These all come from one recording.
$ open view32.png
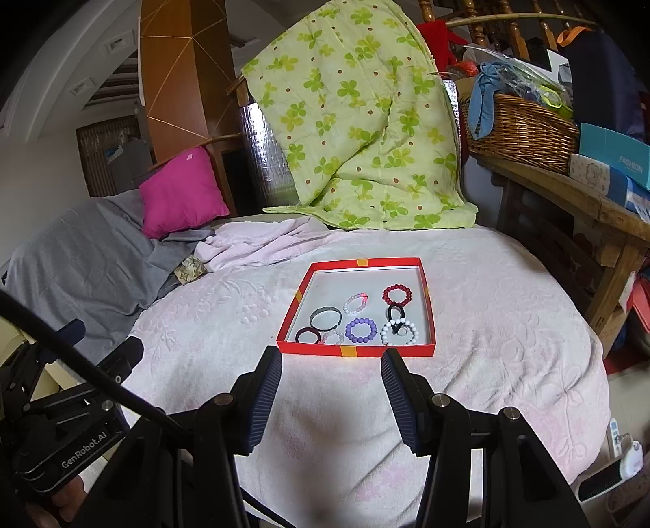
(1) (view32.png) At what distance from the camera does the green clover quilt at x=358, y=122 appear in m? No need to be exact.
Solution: 0.85 m.
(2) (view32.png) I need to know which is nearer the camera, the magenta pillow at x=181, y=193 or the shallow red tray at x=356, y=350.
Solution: The shallow red tray.
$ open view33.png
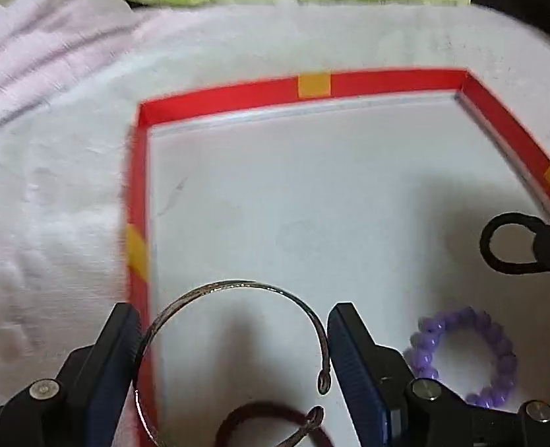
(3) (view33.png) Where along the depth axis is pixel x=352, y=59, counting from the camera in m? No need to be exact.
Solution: 0.37 m.
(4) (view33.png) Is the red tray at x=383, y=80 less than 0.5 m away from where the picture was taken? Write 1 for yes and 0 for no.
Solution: 1
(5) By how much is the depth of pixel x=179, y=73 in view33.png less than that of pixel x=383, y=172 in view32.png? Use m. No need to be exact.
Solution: 0.56 m.
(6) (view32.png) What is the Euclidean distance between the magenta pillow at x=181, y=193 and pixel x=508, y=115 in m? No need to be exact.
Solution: 1.20 m.
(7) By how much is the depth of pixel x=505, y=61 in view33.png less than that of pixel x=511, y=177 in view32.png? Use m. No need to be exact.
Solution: 0.21 m.
